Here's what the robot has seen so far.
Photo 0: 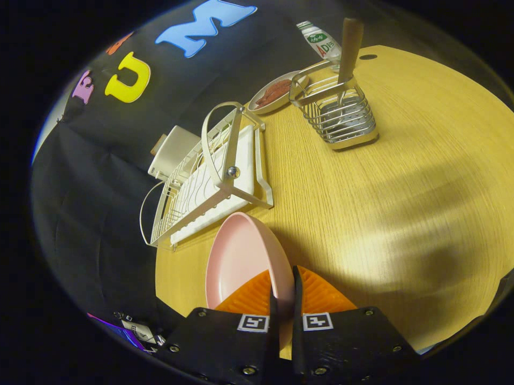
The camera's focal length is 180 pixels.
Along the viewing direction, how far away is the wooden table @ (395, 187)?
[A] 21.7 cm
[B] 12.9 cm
[B]
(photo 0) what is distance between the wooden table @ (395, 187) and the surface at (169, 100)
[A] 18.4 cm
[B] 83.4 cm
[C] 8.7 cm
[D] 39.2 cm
[B]
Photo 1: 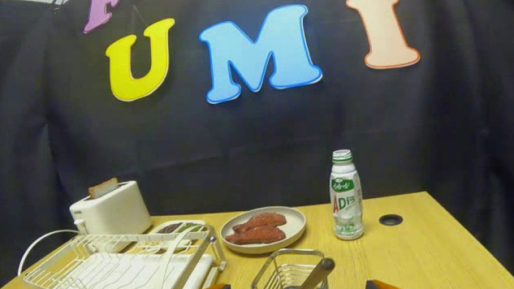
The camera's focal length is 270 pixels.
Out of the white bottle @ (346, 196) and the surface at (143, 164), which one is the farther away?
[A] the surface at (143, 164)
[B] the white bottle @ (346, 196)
[A]
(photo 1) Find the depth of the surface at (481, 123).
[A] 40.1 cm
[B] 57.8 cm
[B]
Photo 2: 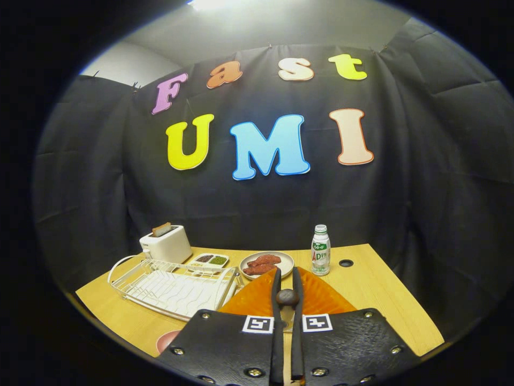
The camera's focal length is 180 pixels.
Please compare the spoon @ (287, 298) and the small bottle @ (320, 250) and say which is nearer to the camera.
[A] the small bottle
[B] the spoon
[B]
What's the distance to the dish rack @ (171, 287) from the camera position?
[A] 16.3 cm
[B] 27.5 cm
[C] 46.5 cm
[C]
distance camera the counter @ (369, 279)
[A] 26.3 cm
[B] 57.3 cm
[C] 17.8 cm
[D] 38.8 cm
[D]
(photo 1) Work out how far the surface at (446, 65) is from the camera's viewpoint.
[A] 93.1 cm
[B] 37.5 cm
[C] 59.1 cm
[C]
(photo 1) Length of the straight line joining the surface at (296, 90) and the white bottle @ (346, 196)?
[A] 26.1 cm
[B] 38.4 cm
[B]
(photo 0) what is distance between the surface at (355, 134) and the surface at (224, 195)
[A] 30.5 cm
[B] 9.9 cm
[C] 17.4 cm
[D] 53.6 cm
[C]
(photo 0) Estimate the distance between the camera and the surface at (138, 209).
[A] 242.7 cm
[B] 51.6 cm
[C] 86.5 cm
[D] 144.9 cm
[C]
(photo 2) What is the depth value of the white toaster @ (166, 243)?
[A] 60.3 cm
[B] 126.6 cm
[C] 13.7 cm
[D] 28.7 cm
[A]
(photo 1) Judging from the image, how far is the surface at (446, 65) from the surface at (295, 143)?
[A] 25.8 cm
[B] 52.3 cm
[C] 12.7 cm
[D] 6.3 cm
[B]
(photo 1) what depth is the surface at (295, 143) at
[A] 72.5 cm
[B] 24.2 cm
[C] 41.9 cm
[A]
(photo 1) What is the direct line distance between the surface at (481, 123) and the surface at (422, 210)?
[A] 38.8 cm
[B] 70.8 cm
[A]
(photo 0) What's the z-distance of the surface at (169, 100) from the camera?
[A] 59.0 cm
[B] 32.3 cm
[A]
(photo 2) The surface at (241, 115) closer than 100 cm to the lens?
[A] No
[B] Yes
[B]
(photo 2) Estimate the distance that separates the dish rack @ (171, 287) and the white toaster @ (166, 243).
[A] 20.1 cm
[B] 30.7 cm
[A]
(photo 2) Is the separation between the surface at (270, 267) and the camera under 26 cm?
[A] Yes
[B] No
[B]
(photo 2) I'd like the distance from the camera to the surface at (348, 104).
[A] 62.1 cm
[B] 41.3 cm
[A]
